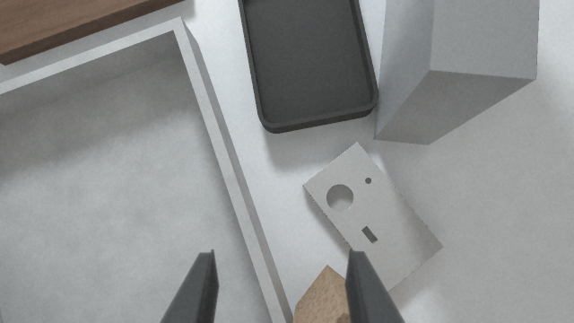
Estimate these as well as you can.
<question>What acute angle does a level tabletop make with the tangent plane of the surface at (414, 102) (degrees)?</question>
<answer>about 90 degrees</answer>
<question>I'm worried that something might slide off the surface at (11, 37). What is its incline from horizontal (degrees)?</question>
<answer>about 0 degrees</answer>
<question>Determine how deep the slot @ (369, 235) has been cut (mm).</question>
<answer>about 8 millimeters</answer>
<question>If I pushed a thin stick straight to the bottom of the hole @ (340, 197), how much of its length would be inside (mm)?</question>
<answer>about 9 millimeters</answer>
